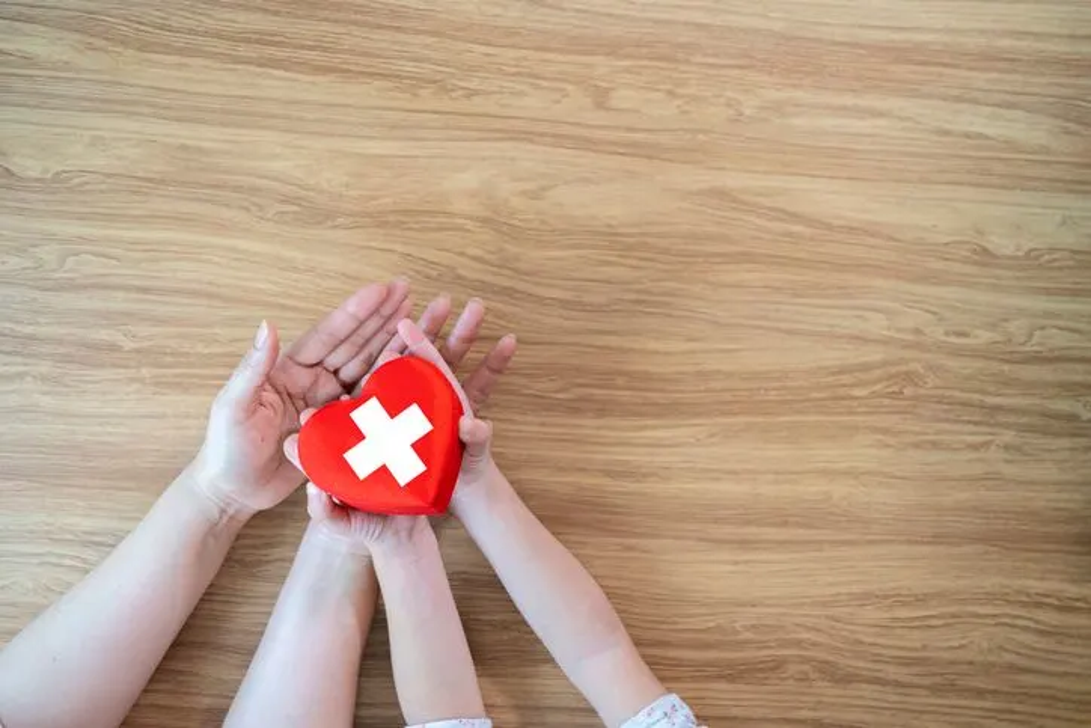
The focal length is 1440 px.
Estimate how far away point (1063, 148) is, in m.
1.063
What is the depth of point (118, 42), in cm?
103.8
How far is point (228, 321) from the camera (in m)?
1.014
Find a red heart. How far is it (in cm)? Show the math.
Position in the image: (389, 442)
Opposite edges: (318, 486), (458, 400)
Size in pixels = sqrt((458 - 318)^2 + (486 - 400)^2) = 164 px
Physical size: about 9.9 cm
Depth = focal length * physical size / size in pixels = 1440 * 9.9 / 164 = 86.9 cm
